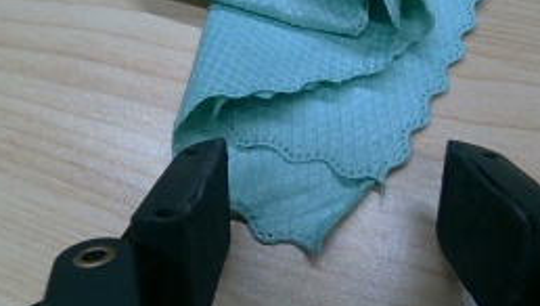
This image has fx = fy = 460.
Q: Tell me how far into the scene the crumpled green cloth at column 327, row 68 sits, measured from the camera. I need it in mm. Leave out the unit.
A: 126
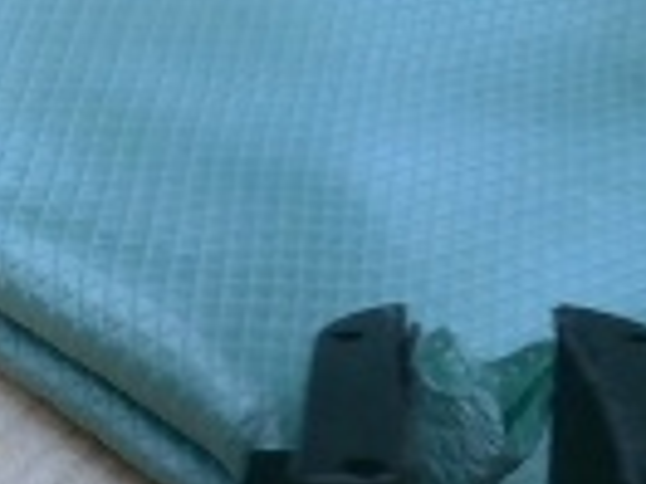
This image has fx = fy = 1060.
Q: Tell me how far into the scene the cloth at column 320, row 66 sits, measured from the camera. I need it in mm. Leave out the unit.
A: 161
